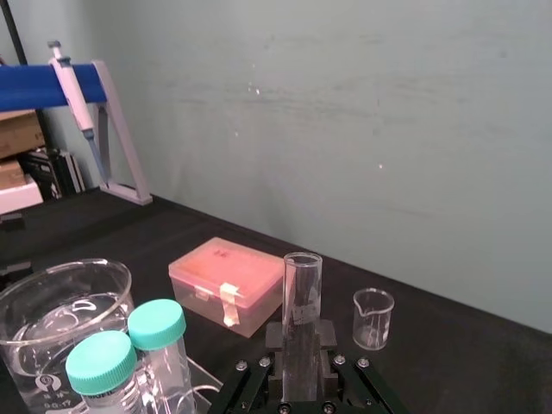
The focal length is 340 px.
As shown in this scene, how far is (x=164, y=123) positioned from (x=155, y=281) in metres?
0.77

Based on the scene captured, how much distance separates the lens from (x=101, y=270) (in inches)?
11.06

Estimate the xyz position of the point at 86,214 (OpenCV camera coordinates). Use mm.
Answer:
(-381, 4, 668)

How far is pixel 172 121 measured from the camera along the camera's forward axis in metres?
1.06

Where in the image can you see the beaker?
(47, 324)

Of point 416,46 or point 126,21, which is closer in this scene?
point 416,46

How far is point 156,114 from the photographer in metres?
1.10

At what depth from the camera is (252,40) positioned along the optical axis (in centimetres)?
78.1

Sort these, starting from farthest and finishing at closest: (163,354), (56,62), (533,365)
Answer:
(56,62) > (533,365) > (163,354)

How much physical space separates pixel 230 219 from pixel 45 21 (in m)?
1.12

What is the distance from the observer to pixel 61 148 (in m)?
1.68

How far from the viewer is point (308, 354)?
15.7 centimetres

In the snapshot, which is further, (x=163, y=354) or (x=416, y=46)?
(x=416, y=46)

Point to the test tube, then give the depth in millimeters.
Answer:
(301, 310), 154 millimeters

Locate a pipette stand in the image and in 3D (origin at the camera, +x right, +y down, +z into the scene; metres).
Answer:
(103, 128), at (-0.373, -0.178, 0.717)

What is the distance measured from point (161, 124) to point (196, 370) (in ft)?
3.30

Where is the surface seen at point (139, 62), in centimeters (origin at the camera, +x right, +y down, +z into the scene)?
(-44.1, -47.3, 106.2)

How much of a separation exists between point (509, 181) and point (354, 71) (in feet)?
1.13

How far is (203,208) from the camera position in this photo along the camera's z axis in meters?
1.13

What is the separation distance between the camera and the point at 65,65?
56.2cm
